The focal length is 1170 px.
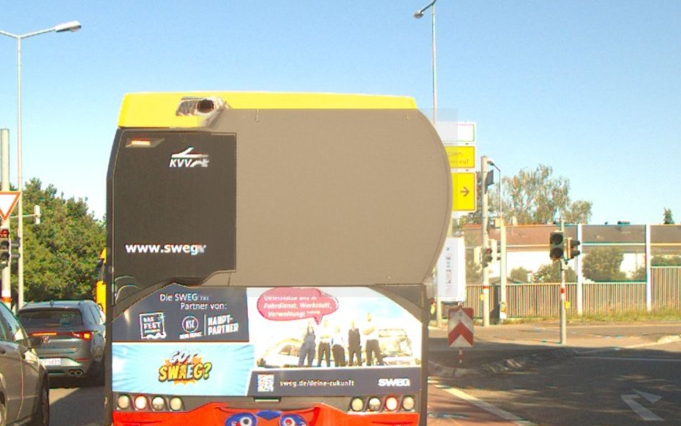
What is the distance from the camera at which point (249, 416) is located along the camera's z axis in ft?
29.6

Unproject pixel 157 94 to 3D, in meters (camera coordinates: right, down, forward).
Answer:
(-1.43, -0.87, 9.14)

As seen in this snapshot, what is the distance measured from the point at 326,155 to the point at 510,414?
7.41 m

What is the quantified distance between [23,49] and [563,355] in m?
16.9

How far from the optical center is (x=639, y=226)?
66.7 m

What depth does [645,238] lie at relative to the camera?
66.8 meters

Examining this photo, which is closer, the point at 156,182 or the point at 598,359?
the point at 156,182

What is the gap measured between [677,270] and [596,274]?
9659 millimetres

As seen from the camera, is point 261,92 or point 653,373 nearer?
point 261,92

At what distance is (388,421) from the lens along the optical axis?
908 centimetres

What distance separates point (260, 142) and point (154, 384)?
1.95 metres

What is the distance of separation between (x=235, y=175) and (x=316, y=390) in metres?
1.69

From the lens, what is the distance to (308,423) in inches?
353

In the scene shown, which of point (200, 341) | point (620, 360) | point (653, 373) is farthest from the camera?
point (620, 360)

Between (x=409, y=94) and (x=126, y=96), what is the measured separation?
7.25 ft

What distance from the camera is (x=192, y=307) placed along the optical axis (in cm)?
897

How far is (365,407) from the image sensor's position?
9.05 metres

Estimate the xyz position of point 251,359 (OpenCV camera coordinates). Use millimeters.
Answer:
(-690, 1074, 8960)

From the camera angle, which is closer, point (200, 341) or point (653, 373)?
point (200, 341)

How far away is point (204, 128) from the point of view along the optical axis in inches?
356

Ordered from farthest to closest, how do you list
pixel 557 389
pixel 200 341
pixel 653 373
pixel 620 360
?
pixel 620 360
pixel 653 373
pixel 557 389
pixel 200 341

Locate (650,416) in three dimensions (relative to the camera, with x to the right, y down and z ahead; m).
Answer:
(4.06, 2.54, 15.47)

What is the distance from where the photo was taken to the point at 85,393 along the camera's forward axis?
18.2 metres
